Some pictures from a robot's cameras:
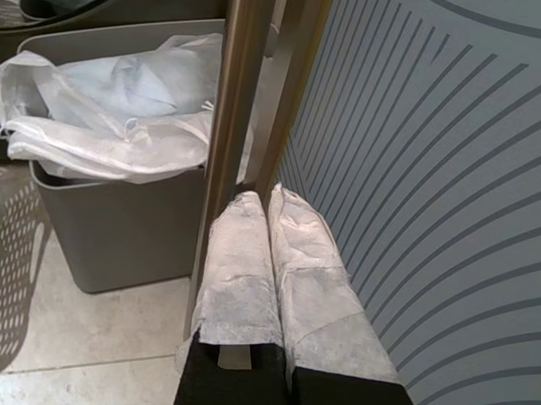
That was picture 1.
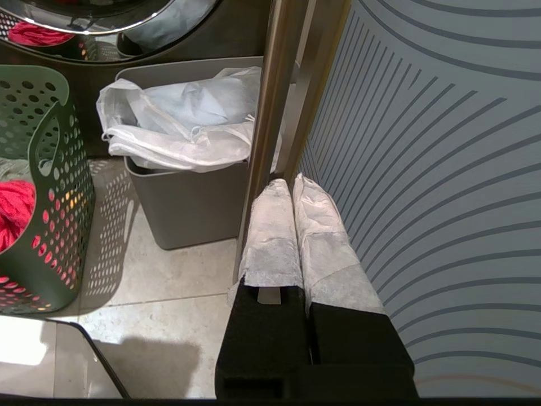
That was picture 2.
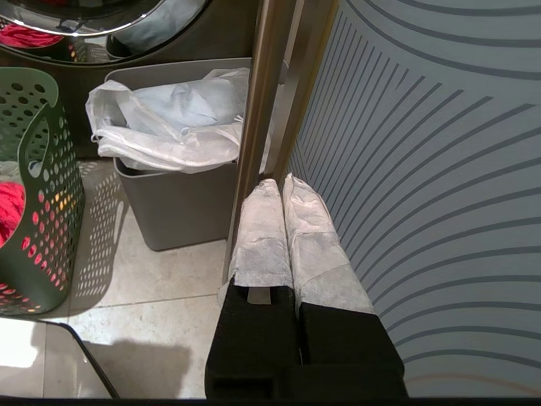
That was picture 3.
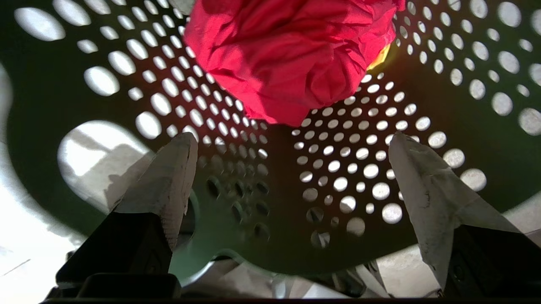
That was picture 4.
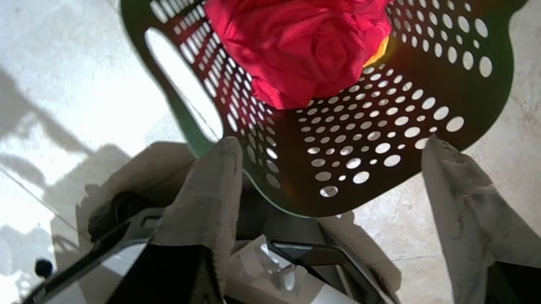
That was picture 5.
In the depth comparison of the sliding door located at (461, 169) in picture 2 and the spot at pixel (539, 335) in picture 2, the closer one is the spot at pixel (539, 335) in picture 2.
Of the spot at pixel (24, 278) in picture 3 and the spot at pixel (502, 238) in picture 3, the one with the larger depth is the spot at pixel (24, 278) in picture 3.
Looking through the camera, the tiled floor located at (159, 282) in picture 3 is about 74.8 cm away.
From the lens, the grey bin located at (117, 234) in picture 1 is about 64.3 cm away.
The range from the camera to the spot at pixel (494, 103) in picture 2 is 19.4 cm.
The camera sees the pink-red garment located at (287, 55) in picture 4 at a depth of 26.2 cm.
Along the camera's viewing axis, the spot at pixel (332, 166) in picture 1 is 37.9 cm out.
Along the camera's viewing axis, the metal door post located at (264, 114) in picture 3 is 31.3 cm out.
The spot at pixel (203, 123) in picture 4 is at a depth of 29.4 cm.
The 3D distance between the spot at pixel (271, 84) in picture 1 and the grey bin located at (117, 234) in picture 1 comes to 32.3 cm.
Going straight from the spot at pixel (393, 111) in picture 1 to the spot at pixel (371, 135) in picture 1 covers 2.8 cm.
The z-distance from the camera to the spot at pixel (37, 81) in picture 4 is 15.2 cm.
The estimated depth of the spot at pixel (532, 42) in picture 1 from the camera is 21.0 cm.
